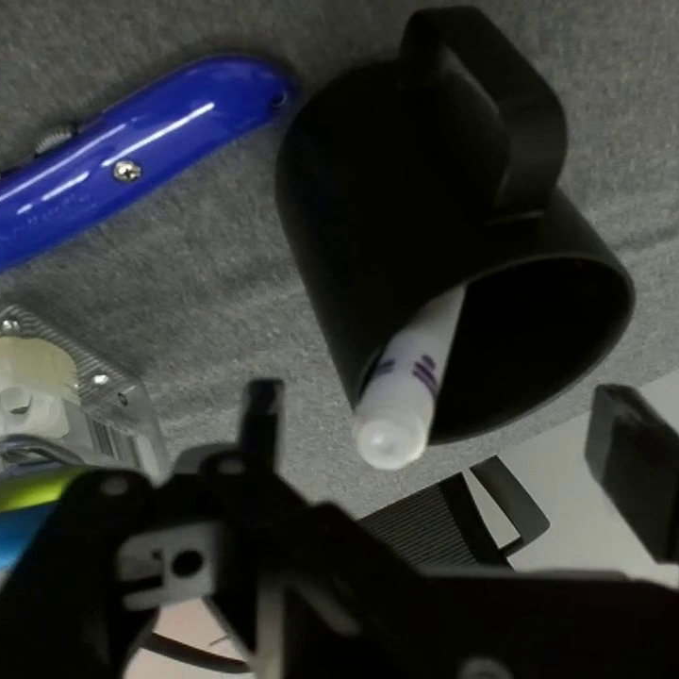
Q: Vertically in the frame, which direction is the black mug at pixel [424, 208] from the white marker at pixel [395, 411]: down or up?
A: up
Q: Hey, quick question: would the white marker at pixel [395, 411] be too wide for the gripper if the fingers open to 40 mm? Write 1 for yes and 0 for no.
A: 0
